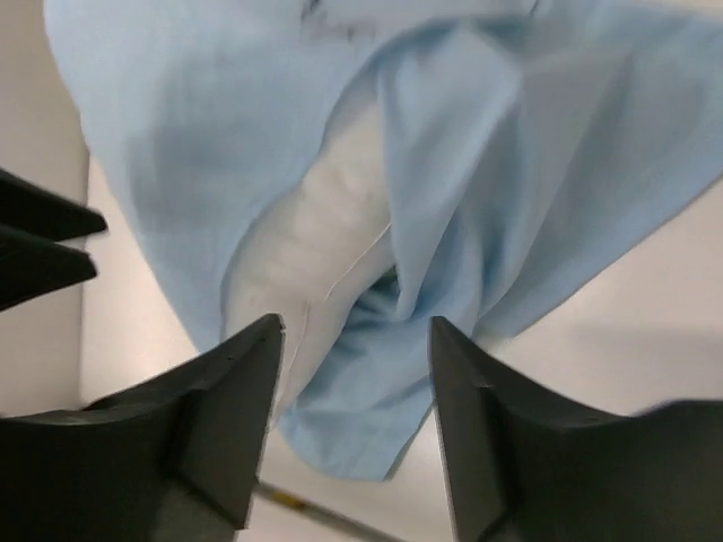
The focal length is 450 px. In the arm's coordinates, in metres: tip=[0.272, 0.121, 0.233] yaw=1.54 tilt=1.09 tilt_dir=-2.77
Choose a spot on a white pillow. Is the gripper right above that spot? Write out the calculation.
White pillow: at (314, 253)
Where the gripper would land: (543, 315)
Offset right in the picture ~ -0.124 m
Offset up in the picture ~ 0.043 m
Picture right, in the arm's axes = (cos(yaw), sin(yaw)) = (cos(1.54), sin(1.54)) = (0.031, 1.000)
Picture up, in the arm's axes = (-sin(yaw), cos(yaw)) = (-1.000, 0.031)
Move = offset right * picture right + offset up * picture up = -0.124 * (0.031, 1.000) + 0.043 * (-1.000, 0.031) = (-0.047, -0.123) m
New position = tip + move = (0.272, 0.121) + (-0.047, -0.123) = (0.225, -0.002) m
Distance to move = sqrt((-0.047)**2 + (-0.123)**2) = 0.132 m
Lined up (within 0.02 m)? 0.132 >= 0.02, so no
